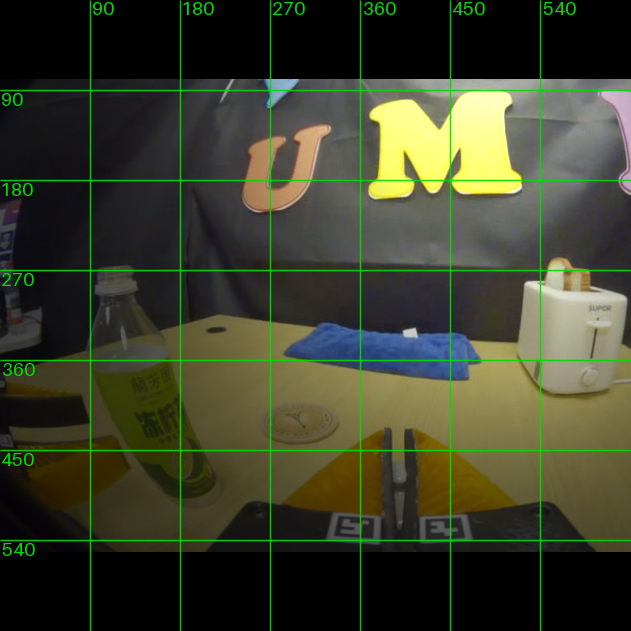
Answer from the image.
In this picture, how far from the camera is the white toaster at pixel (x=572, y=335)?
Around 27.9 cm.

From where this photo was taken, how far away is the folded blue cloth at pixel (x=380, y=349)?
Around 53.9 cm.

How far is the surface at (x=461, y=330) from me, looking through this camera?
Around 58.5 cm.

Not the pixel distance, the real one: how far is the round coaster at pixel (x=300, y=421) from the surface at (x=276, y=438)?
Around 4.2 cm.

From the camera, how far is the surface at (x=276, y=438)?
Around 29.9 cm.

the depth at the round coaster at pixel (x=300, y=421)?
Around 33.1 cm.

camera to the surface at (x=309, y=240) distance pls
Around 76.5 cm.

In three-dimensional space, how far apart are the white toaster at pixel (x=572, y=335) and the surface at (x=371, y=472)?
Around 34.6 cm.

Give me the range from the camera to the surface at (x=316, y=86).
Around 72.5 cm.

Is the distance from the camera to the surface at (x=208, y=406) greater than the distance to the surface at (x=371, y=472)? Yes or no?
Yes.

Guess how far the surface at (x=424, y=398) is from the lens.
Around 37.1 cm.

